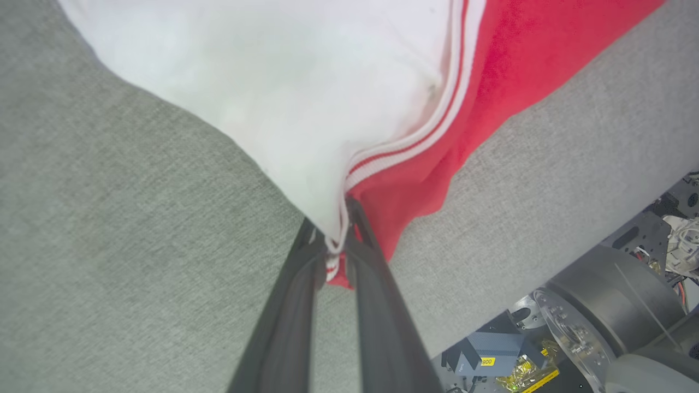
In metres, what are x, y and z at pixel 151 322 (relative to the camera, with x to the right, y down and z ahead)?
(-0.095, 0.065, 0.124)

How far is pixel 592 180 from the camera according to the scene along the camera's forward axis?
145 mm

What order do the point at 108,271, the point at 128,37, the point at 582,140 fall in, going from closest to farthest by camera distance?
the point at 128,37 < the point at 108,271 < the point at 582,140

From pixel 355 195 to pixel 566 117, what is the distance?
4.41 inches

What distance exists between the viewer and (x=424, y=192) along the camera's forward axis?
12.1 centimetres

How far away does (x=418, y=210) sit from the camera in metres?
0.124

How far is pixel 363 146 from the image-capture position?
0.354 ft

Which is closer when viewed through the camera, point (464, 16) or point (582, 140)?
point (464, 16)

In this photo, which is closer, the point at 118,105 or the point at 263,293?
the point at 118,105

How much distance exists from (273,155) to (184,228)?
0.051m

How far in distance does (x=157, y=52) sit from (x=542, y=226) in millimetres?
200

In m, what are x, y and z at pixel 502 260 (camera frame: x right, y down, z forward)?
(0.088, 0.042, 0.152)

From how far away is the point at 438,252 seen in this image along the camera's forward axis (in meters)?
0.140

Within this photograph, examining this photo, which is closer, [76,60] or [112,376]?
[76,60]

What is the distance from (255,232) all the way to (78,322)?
0.320 ft

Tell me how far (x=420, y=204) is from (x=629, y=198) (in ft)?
0.483

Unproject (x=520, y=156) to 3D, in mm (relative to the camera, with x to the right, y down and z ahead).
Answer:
(84, -15, 130)

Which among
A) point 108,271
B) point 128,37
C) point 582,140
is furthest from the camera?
point 582,140

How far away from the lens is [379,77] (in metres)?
0.102

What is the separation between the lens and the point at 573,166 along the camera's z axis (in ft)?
0.455

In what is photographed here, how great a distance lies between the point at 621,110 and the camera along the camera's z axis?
134mm

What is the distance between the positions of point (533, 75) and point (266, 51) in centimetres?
11.0

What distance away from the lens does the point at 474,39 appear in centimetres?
10.1
